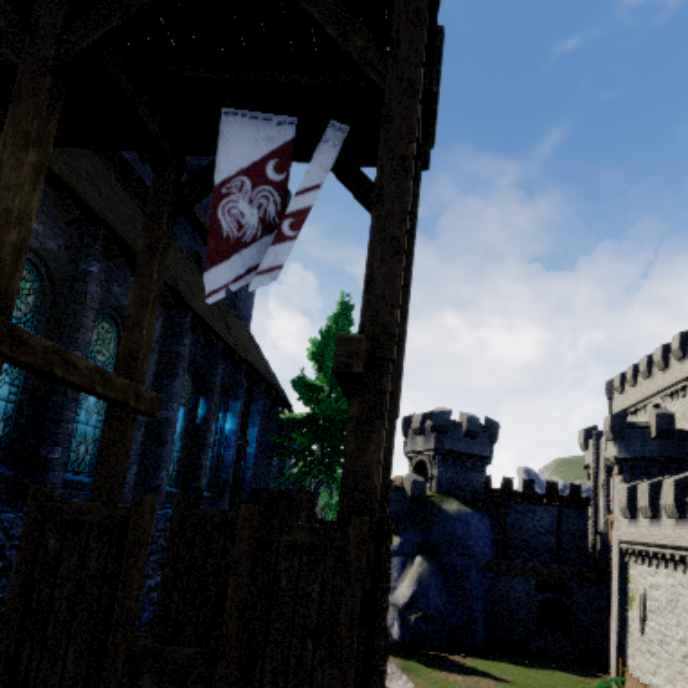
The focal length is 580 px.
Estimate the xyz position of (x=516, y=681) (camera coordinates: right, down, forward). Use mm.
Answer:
(9581, 18837, 29753)

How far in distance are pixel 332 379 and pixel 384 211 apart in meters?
22.9

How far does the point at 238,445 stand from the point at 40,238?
1419 centimetres

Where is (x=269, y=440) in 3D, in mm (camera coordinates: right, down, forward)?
(-3538, 4706, 27698)

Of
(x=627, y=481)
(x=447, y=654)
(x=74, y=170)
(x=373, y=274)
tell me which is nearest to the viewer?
(x=373, y=274)

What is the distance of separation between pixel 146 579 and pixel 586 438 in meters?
42.0

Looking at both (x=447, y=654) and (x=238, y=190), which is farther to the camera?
(x=447, y=654)

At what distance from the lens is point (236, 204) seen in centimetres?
879

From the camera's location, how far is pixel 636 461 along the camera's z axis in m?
39.7

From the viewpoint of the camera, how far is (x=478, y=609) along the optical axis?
127 ft

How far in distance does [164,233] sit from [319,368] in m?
21.0

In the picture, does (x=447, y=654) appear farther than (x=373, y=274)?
Yes

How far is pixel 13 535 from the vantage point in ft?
33.2

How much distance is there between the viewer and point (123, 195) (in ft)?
53.7

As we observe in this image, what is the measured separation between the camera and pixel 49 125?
21.4ft

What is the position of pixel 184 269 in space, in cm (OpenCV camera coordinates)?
(-521, -238, 1991)

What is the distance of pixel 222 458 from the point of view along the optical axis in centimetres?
2215

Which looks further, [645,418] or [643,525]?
[645,418]

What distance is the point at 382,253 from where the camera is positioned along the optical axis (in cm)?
554

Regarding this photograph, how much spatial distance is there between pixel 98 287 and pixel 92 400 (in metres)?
2.70

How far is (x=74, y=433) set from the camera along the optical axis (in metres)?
13.0

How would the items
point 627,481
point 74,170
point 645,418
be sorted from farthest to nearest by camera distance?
point 645,418
point 627,481
point 74,170

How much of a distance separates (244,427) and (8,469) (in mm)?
14409
